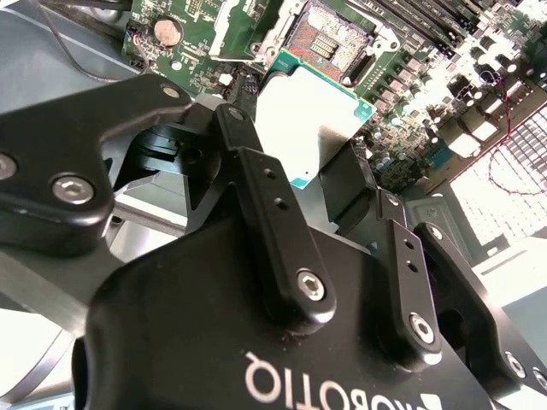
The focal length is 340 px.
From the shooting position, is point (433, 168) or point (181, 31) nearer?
point (181, 31)

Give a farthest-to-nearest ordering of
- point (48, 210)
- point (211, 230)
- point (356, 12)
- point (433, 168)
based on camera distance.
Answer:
point (433, 168) > point (356, 12) > point (211, 230) > point (48, 210)

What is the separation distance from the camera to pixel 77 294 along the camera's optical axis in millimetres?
62

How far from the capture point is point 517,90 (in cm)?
27.3

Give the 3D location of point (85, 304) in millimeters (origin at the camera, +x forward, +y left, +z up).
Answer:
(61, 34, -18)

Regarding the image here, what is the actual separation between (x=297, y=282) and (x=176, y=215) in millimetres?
142

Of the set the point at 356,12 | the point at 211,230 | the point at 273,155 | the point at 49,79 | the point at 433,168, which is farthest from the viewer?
the point at 433,168

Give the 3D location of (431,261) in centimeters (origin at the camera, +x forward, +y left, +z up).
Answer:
(12.3, -5.8, -2.1)

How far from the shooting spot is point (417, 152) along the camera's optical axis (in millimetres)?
335

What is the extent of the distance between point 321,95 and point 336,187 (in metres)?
0.04

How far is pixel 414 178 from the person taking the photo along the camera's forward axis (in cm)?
34.2

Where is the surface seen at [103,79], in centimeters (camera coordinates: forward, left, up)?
(25.0, 12.5, 9.3)

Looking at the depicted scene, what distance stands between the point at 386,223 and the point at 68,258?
90 mm

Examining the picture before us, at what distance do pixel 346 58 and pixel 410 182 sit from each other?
149mm

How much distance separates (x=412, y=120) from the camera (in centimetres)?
31.1

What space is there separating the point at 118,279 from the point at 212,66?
0.26m

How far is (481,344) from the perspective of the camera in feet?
0.32

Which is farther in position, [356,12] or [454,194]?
[454,194]

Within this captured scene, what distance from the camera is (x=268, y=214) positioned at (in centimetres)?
7.9

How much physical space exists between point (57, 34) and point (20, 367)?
0.857 feet

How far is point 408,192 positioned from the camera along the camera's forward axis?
0.35 metres

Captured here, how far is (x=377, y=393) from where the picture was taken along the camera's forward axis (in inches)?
2.62

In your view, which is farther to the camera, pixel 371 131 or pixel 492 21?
pixel 371 131
